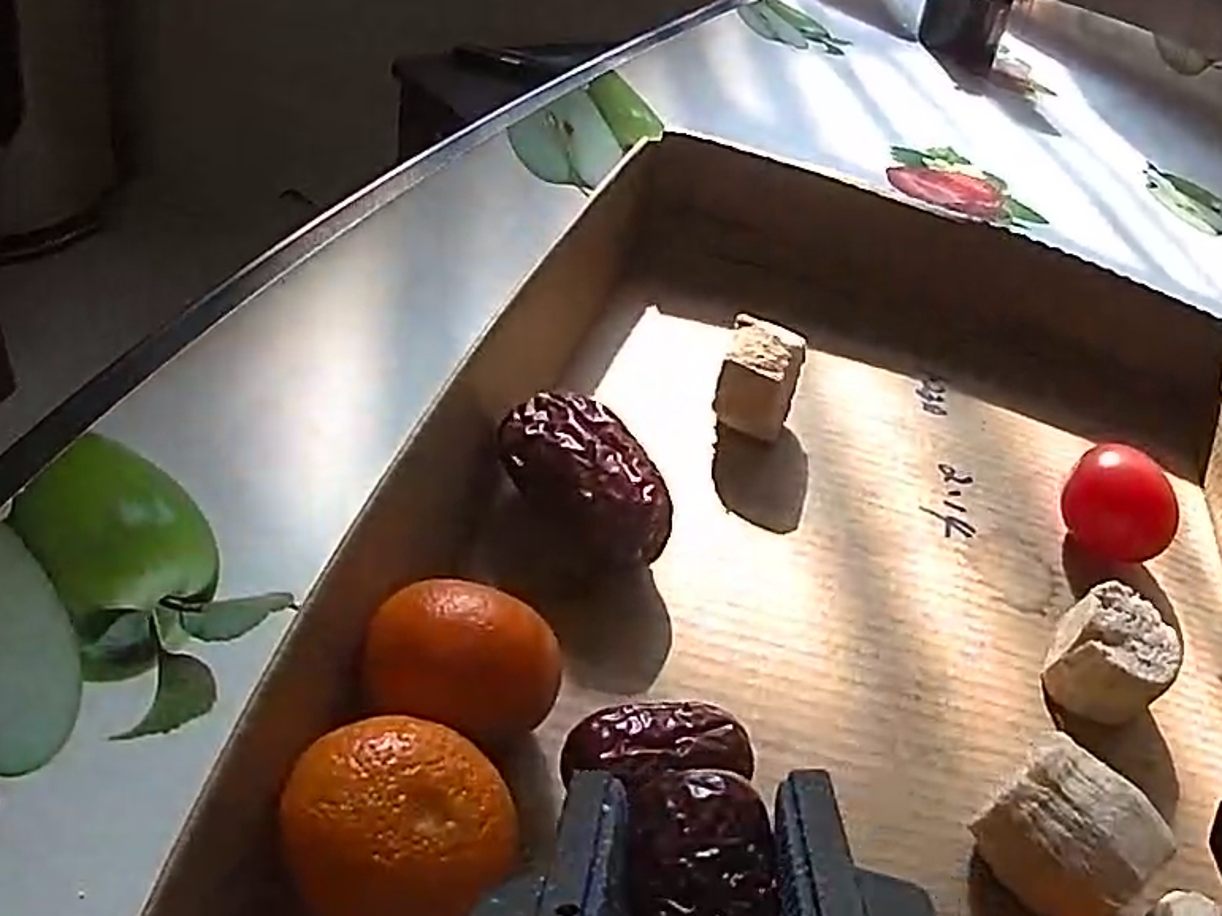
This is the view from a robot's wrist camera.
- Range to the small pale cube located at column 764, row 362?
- 22.4 centimetres
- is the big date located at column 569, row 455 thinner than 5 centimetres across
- Yes
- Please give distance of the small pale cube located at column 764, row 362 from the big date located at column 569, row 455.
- 5.8 centimetres
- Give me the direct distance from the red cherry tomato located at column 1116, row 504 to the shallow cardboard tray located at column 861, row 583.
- 6.9 centimetres
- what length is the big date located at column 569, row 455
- 4.2 centimetres
